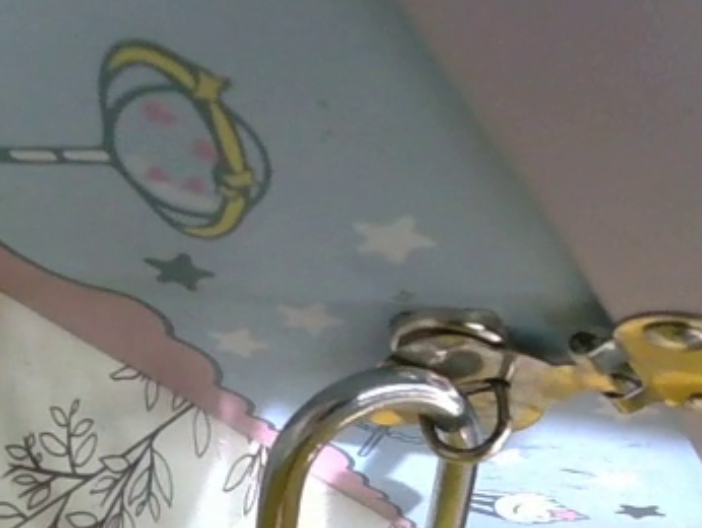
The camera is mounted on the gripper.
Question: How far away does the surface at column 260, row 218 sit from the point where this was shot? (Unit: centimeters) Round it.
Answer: Approximately 7 centimeters

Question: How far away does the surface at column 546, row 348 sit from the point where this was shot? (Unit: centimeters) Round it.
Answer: Approximately 8 centimeters

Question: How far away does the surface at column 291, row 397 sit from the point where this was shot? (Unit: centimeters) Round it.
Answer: Approximately 10 centimeters

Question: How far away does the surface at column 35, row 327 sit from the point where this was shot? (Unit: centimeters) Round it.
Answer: Approximately 9 centimeters

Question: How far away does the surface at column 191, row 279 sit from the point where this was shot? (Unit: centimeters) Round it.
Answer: Approximately 8 centimeters

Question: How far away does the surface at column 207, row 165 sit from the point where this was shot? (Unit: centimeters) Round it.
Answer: Approximately 6 centimeters

